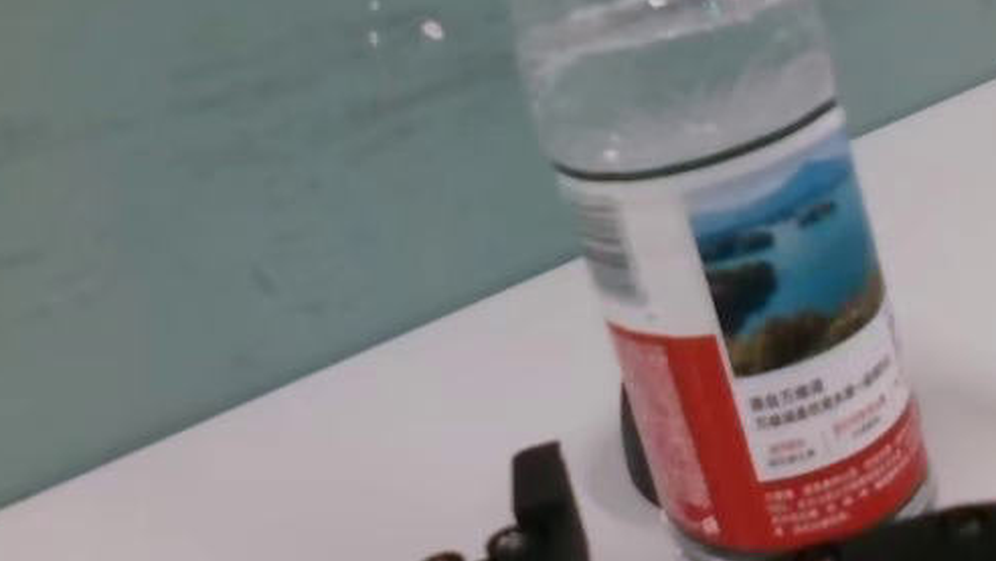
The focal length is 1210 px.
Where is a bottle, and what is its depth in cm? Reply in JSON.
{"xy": [671, 41], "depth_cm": 23.3}
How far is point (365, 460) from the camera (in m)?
0.444
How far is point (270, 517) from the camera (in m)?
0.424
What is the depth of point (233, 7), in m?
0.497
